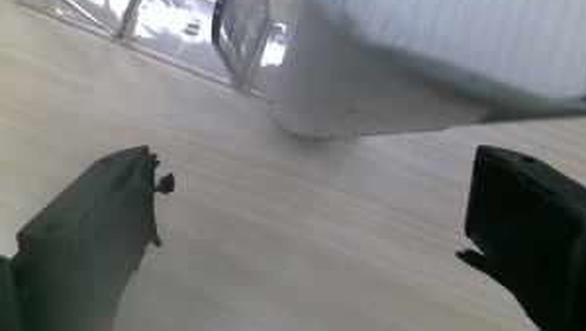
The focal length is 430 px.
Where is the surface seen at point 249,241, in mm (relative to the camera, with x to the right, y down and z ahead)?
(-27, 47, 265)

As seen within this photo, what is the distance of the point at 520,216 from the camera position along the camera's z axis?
8.4 centimetres

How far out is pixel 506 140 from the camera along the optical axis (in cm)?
26.6

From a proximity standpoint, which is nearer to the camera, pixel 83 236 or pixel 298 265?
pixel 83 236

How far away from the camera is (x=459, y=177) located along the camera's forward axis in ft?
0.87

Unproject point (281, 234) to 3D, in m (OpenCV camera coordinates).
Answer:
(-0.008, 0.042, 0.265)

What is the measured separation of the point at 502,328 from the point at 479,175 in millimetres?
219

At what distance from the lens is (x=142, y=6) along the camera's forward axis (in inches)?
10.03

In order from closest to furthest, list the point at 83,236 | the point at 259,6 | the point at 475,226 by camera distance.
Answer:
1. the point at 83,236
2. the point at 475,226
3. the point at 259,6

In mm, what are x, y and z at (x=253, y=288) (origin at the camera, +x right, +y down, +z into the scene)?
(-25, 76, 266)

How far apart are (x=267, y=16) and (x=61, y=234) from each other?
22.1 centimetres

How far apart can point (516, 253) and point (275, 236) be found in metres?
0.19

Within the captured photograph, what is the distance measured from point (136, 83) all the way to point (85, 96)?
33 mm

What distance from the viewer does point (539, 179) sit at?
0.268 feet

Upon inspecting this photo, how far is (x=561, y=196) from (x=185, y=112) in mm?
219

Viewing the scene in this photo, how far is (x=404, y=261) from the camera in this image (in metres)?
0.27

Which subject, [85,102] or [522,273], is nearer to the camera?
[522,273]

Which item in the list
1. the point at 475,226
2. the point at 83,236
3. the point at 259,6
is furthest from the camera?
the point at 259,6

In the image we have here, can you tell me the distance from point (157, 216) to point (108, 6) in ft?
0.44

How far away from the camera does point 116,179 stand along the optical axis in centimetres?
7.8

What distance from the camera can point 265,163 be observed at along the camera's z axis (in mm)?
262

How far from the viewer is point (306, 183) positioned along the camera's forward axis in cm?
26.4

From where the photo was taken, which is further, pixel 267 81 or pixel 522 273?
pixel 267 81
